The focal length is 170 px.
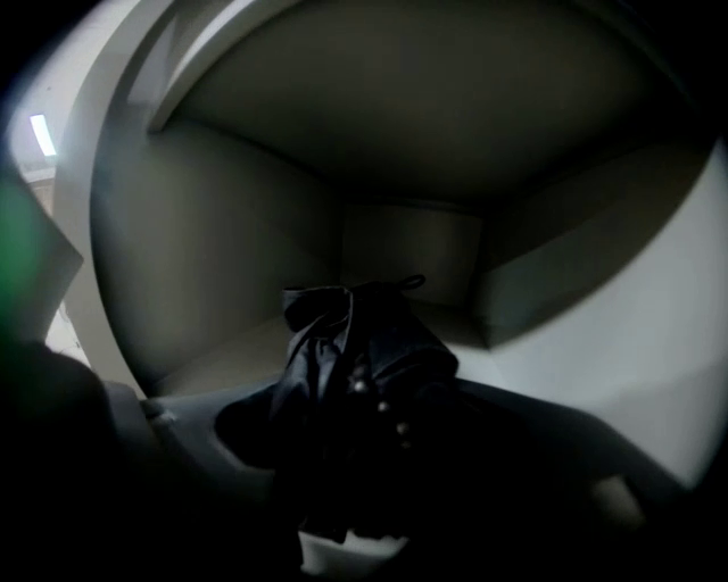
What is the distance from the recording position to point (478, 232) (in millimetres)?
291

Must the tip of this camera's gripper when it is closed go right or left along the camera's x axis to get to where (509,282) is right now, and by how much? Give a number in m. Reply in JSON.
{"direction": "right", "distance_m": 0.178}

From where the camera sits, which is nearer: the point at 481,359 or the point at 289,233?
the point at 481,359

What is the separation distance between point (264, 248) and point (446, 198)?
0.29 metres

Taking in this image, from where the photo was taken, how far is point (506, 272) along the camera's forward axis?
0.577ft

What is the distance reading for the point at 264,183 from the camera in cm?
15.7

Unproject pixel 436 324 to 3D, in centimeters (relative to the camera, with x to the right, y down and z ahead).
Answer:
(11.2, 5.4, 25.4)

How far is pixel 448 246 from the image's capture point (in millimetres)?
317

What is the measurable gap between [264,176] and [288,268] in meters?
0.13

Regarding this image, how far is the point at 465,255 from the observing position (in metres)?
0.31

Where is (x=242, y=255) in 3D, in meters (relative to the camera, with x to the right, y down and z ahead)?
(-0.130, -0.037, 0.160)

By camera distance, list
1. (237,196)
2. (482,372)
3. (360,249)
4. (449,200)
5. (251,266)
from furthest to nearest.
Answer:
(360,249) → (449,200) → (251,266) → (482,372) → (237,196)

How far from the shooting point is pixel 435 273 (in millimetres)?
339

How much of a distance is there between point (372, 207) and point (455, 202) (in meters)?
0.17

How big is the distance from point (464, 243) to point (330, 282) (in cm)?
29.0

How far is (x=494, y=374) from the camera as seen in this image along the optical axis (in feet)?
0.49

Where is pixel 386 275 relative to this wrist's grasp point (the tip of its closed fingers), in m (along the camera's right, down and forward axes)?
(0.055, -0.084, 0.266)

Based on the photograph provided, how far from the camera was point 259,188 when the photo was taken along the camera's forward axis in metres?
0.15

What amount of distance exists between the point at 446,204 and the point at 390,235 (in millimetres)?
127

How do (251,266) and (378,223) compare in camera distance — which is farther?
(378,223)

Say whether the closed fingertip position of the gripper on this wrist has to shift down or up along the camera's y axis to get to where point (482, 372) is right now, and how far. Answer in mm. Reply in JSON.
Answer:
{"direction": "down", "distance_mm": 36}

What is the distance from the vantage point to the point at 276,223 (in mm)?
194

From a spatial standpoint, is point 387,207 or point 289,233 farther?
point 387,207

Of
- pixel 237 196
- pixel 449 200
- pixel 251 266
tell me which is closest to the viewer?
pixel 237 196

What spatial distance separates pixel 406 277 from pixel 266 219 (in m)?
0.28

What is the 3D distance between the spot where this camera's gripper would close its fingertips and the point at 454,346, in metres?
0.16

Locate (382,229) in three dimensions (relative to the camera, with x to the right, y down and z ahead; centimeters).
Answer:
(3.9, -12.8, 34.9)
